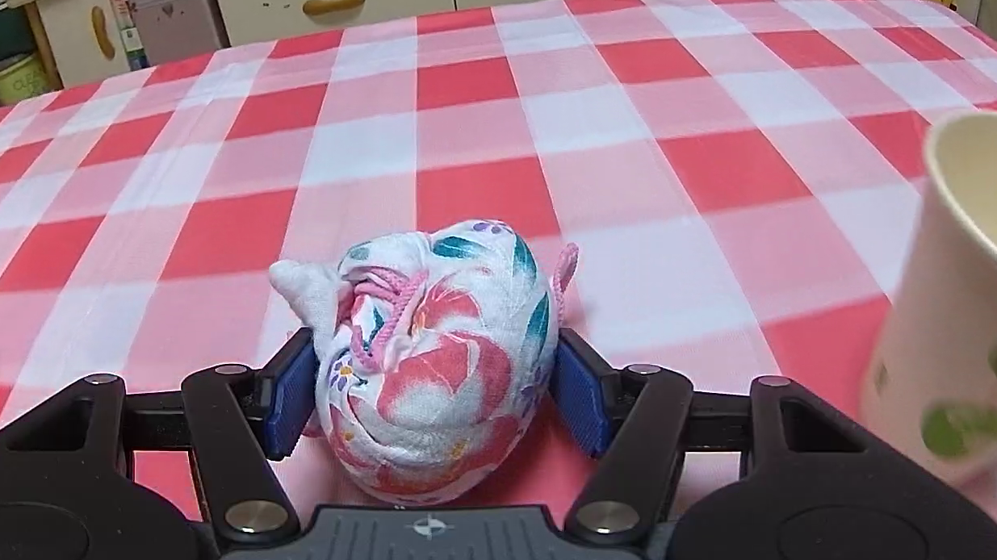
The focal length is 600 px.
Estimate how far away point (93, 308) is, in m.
0.20
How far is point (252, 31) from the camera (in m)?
1.23
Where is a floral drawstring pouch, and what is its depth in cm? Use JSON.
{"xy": [436, 373], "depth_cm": 9.8}
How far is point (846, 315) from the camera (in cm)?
14.9
